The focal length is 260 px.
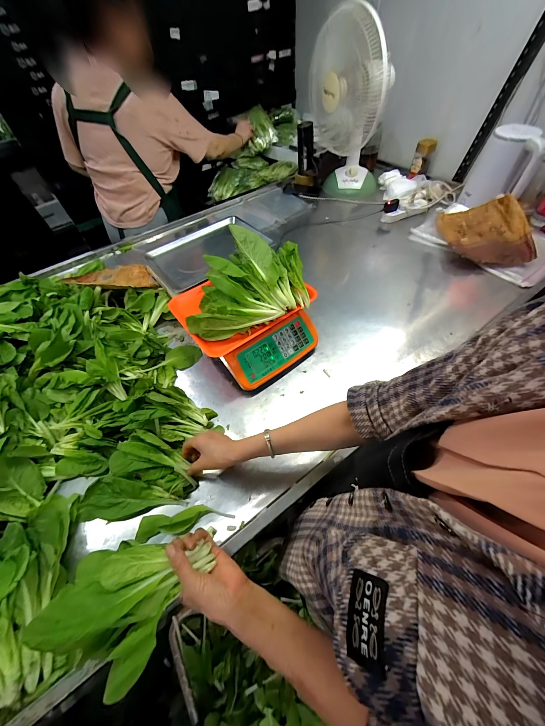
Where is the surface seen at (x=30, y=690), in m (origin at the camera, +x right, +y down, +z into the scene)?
(-0.328, 0.444, 0.351)

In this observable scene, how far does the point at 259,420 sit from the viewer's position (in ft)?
1.871

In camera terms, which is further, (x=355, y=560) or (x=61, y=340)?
(x=61, y=340)

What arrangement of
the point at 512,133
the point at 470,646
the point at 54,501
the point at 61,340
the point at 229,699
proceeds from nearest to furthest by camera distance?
the point at 470,646 → the point at 54,501 → the point at 61,340 → the point at 229,699 → the point at 512,133

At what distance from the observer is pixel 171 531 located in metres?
0.444

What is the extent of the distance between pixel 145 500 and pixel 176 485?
0.060 meters

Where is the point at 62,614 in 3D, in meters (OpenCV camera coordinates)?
(-0.232, 0.278, 0.287)

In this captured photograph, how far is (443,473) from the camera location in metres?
0.192

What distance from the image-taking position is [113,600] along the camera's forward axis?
0.299 metres

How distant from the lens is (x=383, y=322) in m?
0.715

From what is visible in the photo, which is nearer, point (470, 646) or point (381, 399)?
point (470, 646)

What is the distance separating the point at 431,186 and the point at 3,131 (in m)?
1.821

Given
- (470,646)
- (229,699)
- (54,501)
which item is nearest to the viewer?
(470,646)

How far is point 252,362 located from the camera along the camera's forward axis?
593mm

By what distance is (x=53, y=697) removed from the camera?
1.100 feet

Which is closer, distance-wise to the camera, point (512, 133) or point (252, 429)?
point (252, 429)

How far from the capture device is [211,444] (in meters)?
0.449

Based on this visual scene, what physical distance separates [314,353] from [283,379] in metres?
0.111

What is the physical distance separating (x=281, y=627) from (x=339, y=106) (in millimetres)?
1342

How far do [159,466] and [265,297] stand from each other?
40.1cm

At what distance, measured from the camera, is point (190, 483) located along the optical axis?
1.595 feet

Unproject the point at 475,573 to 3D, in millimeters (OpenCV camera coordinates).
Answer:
(112, 117, 143)

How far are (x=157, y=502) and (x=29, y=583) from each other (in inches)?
7.29
